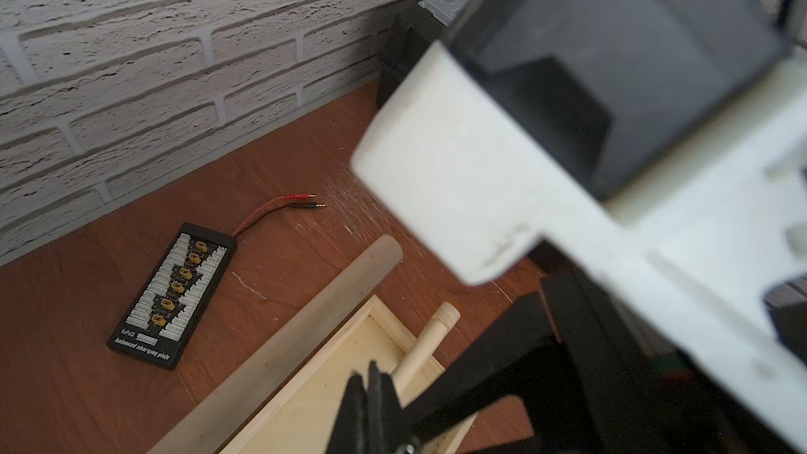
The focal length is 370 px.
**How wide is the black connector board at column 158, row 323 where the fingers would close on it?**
7.1 centimetres

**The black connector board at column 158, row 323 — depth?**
38.5 centimetres

